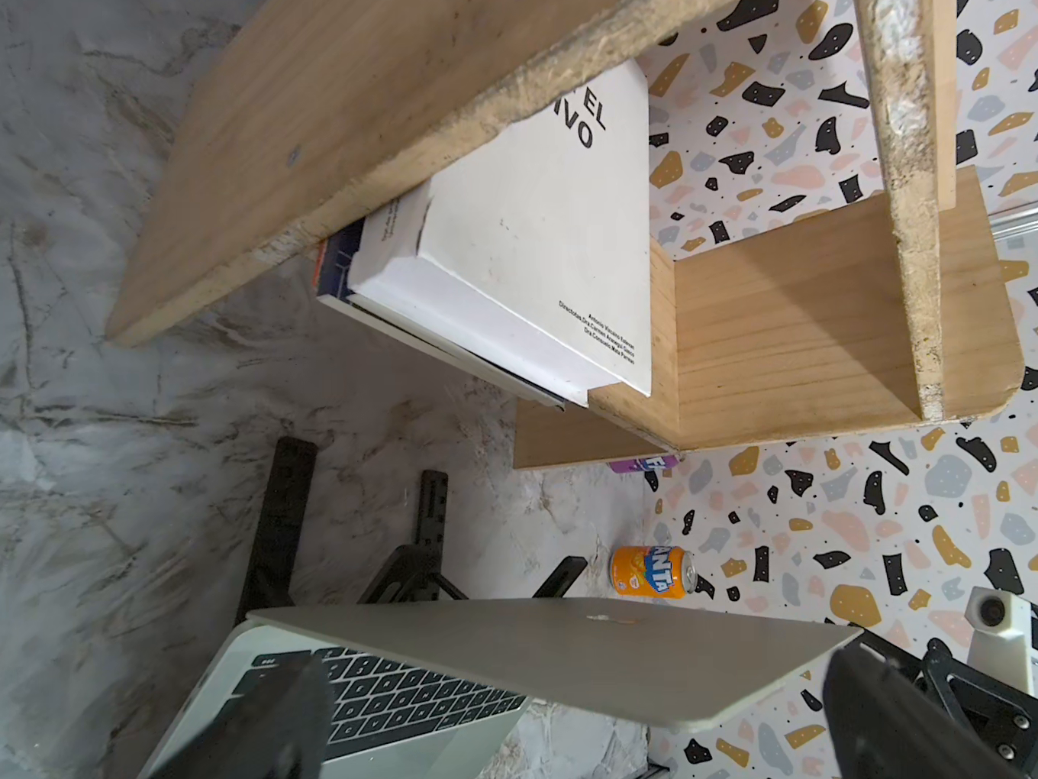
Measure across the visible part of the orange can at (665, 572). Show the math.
Real span ≈ 12.1 cm
Edges: (610, 572), (696, 572)
Apparent span = 696 - 610 = 86 px
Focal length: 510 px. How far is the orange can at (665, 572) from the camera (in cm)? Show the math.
Depth = focal length * real span / apparent span = 510 * 12.1 / 86 = 71.8 cm
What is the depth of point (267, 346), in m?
0.40
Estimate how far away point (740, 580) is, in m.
0.82
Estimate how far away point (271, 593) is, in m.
0.37
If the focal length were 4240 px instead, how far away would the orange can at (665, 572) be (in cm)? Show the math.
Depth = focal length * real span / apparent span = 4240 * 12.1 / 86 = 596.6 cm
